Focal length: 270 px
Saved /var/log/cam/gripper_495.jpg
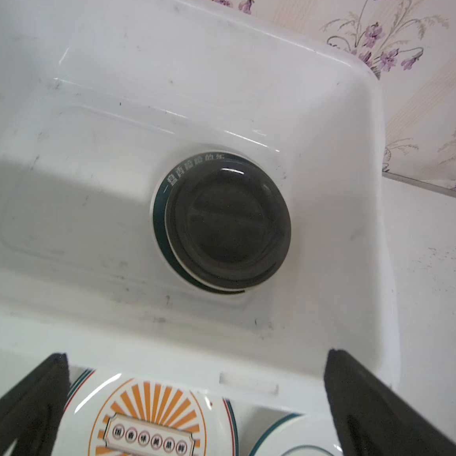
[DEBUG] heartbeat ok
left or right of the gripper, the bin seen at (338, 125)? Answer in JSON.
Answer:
{"estimate": "right"}
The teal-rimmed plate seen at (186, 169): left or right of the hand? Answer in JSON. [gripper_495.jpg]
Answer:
{"estimate": "left"}
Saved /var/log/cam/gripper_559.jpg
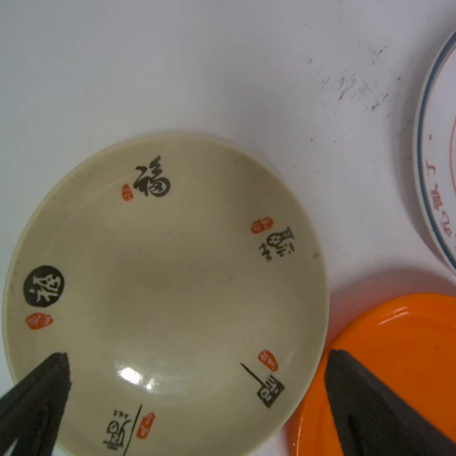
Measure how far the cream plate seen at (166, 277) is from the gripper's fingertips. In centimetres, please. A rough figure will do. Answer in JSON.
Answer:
{"estimate_cm": 5}
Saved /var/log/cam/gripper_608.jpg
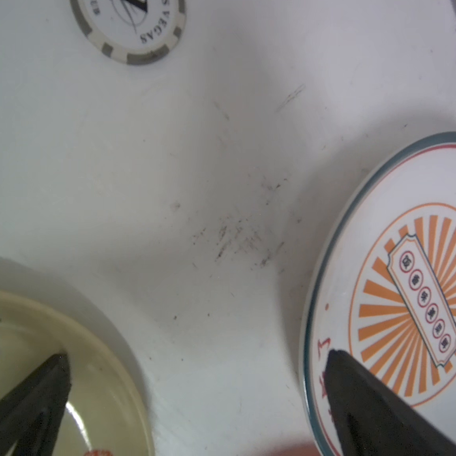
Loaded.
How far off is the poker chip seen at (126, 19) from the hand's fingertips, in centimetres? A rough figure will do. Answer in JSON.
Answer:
{"estimate_cm": 12}
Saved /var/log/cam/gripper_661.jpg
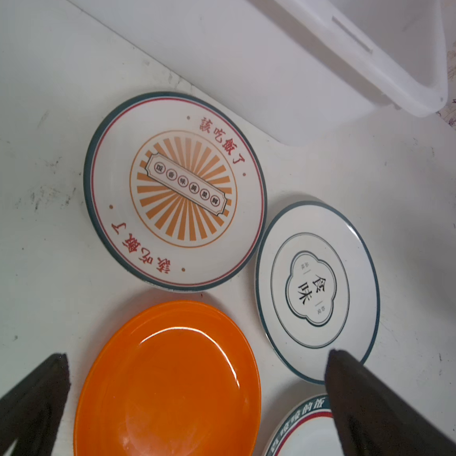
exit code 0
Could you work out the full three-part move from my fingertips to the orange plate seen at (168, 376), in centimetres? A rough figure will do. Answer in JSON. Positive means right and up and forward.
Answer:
{"right_cm": -2, "up_cm": -12, "forward_cm": 8}
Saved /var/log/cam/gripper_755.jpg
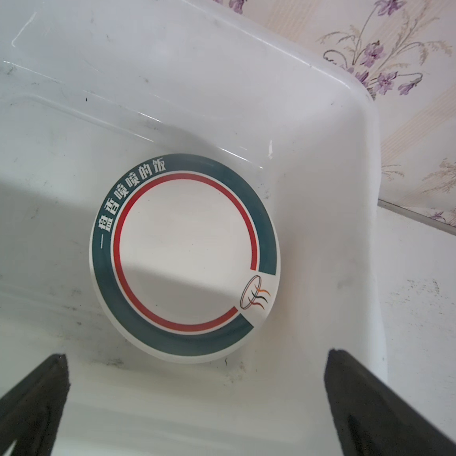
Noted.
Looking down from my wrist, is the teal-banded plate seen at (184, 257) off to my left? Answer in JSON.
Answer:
{"estimate": true}
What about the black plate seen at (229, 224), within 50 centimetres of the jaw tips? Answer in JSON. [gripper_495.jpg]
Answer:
{"estimate": true}
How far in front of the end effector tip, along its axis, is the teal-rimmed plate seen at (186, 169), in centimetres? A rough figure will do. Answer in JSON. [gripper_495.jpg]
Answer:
{"estimate_cm": 28}
